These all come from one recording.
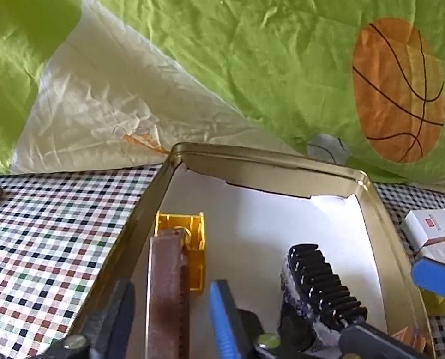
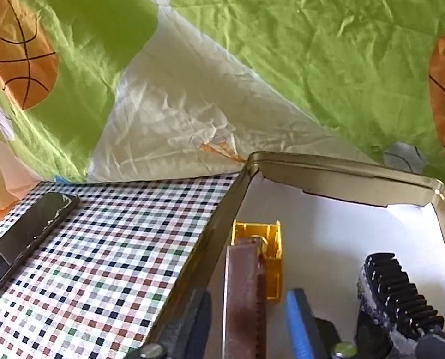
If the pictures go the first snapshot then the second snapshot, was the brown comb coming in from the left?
Yes.
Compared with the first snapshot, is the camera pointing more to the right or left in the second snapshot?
Left.
